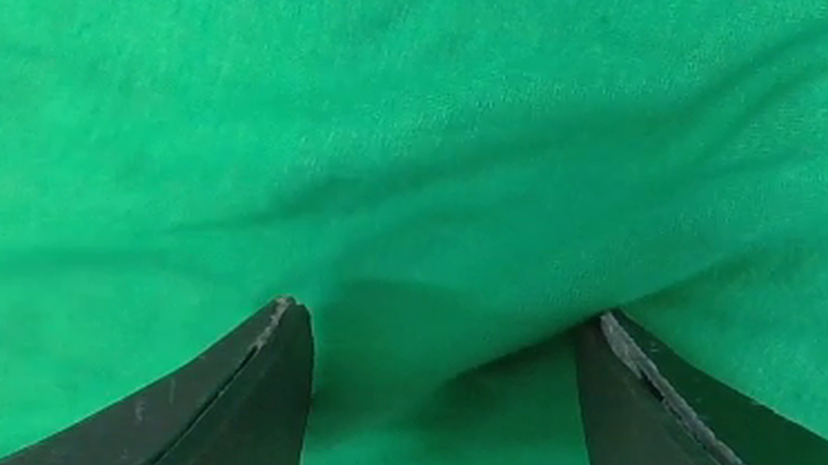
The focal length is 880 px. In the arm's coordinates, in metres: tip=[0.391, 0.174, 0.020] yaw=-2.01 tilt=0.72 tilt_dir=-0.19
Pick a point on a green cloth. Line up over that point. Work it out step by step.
Green cloth: at (466, 10)
Spot straight below the gripper: (440, 317)
Gap right in the image ≈ 0.006 m
Gap up in the image ≈ 0.051 m
Image right, in the arm's axes = (cos(yaw), sin(yaw)) = (cos(-2.01), sin(-2.01)) = (-0.425, -0.905)
Image up, in the arm's axes = (-sin(yaw), cos(yaw)) = (0.905, -0.425)
Move = gap right · image right + gap up · image up = 0.006 · (-0.425, -0.905) + 0.051 · (0.905, -0.425) = (0.044, -0.027) m
New position = tip + move = (0.391, 0.174) + (0.044, -0.027) = (0.435, 0.147) m
Distance to move = √(0.044² + (-0.027)²) = 0.052 m
Lined up to begin with (within 0.02 m)? 0.052 ≥ 0.02, so no
